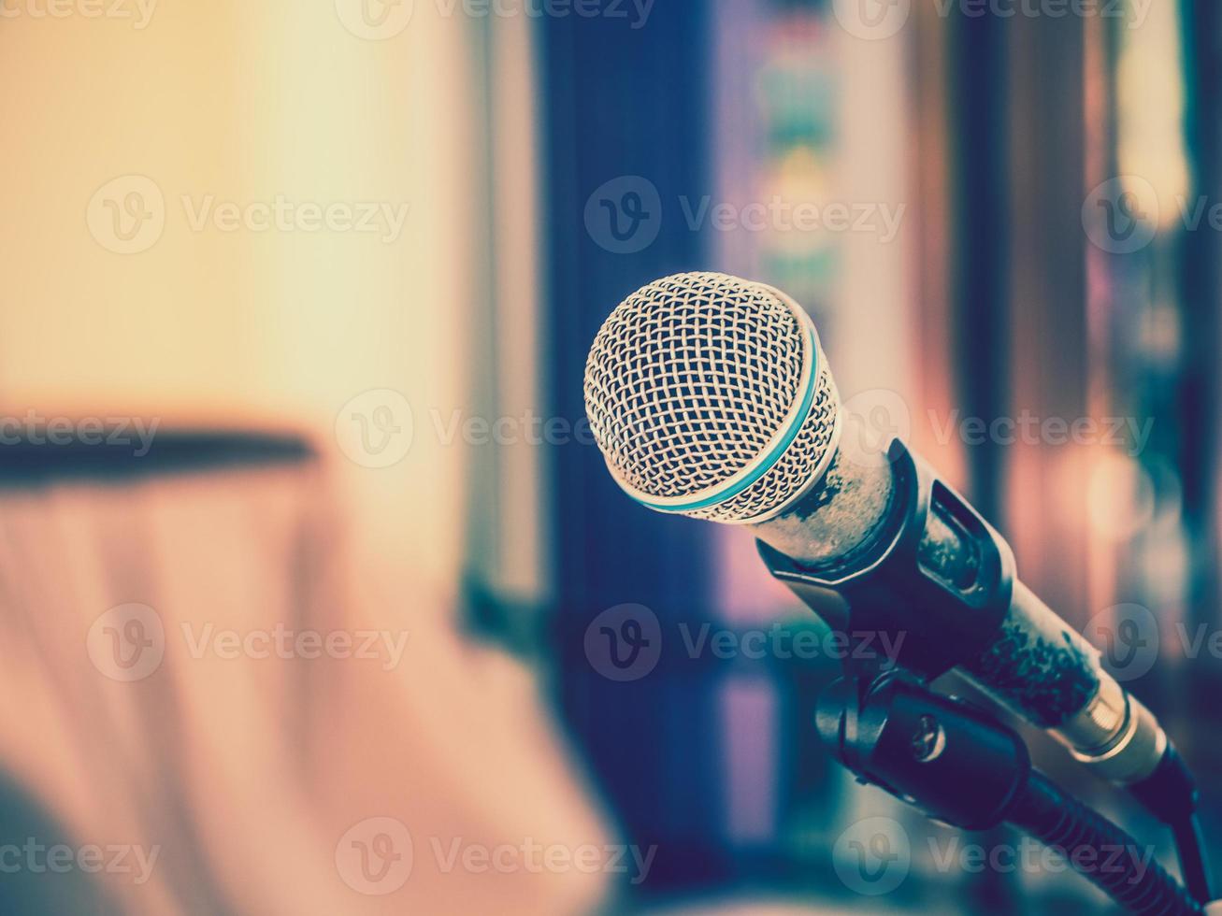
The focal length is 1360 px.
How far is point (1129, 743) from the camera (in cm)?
31.6
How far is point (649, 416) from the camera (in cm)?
27.6
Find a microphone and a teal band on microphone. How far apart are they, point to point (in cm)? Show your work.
Microphone: at (848, 512), depth ≈ 27.2 cm
Teal band on microphone: at (767, 459), depth ≈ 26.1 cm
Difference across the image ≈ 2.1 cm
Depth difference = 27.2 - 26.1 = 1.1 cm
Distance = √(difference across the image² + depth difference²) = √(2.1² + 1.1²) = 2.4 cm
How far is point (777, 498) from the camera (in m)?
0.266
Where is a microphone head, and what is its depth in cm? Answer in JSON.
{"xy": [712, 397], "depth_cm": 27.1}
